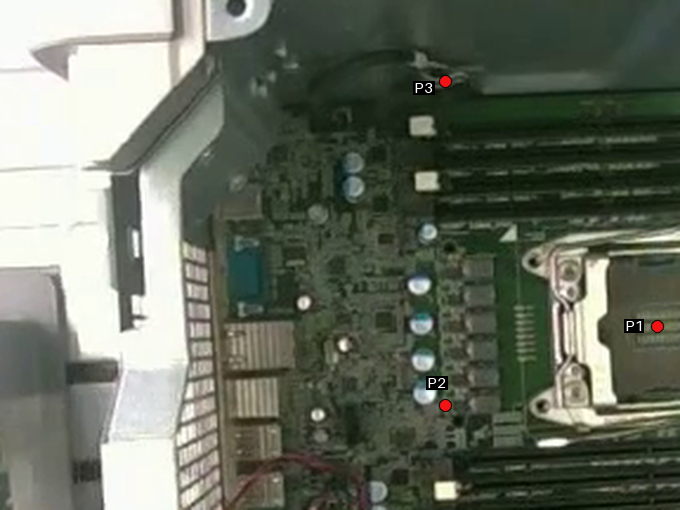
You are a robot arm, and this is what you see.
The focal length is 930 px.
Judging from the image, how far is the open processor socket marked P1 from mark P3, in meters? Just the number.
0.122

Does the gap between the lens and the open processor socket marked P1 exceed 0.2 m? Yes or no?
Yes.

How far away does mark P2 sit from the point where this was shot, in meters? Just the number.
0.352

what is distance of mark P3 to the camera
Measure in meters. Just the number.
0.341

